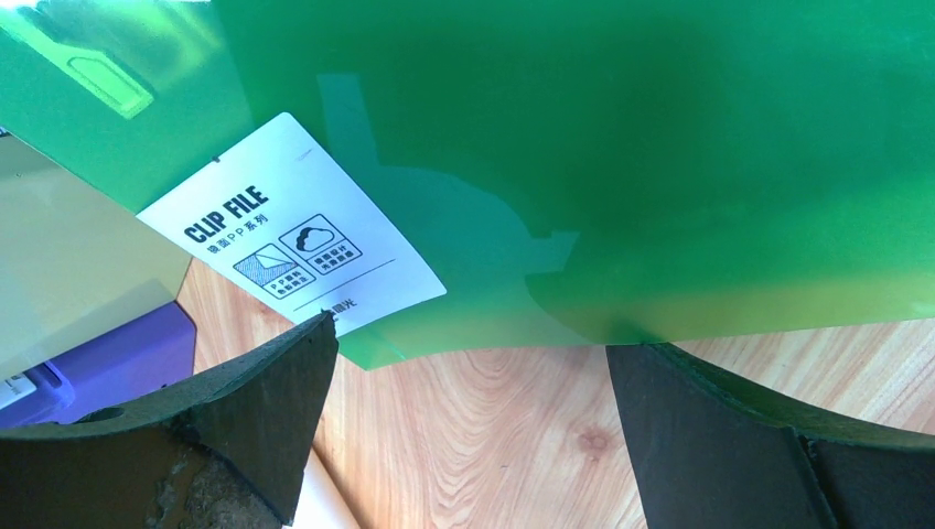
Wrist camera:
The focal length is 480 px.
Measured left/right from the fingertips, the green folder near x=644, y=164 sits 3.5 cm right.
